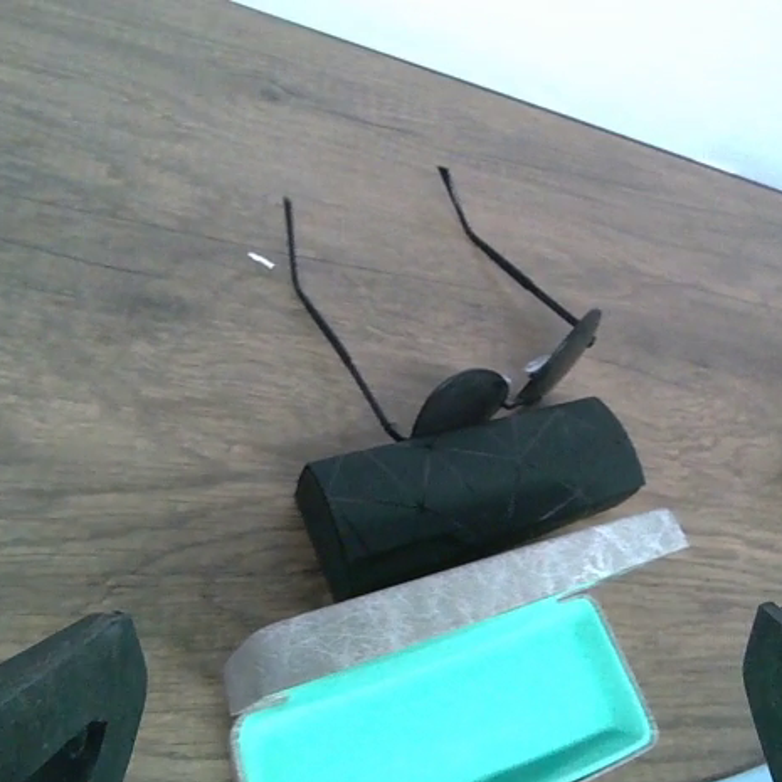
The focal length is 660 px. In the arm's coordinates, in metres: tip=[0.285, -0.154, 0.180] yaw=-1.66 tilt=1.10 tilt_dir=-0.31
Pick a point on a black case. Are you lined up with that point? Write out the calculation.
Black case: at (406, 512)
Going straight down, the gripper lands at: (255, 775)
Error right in the picture ≈ 0.040 m
Error up in the picture ≈ 0.090 m
Picture right, in the arm's axes = (cos(yaw), sin(yaw)) = (cos(-1.66), sin(-1.66)) = (-0.089, -0.996)
Picture up, in the arm's axes = (-sin(yaw), cos(yaw)) = (0.996, -0.089)
Move = error right * picture right + error up * picture up = 0.040 * (-0.089, -0.996) + 0.090 * (0.996, -0.089) = (0.086, -0.048) m
New position = tip + move = (0.285, -0.154) + (0.086, -0.048) = (0.371, -0.202) m
Distance to move = sqrt(0.086^2 + (-0.048)^2) = 0.098 m
Lined up (within 0.02 m)? 0.098 >= 0.02, so no
